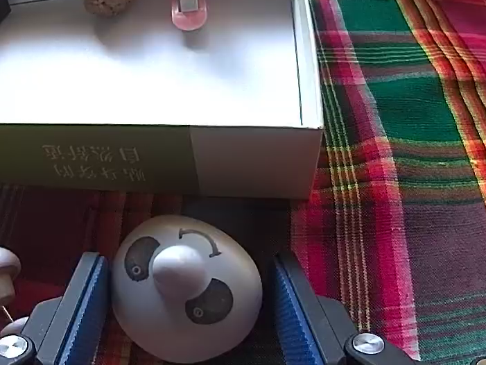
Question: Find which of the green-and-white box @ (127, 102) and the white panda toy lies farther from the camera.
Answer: green-and-white box

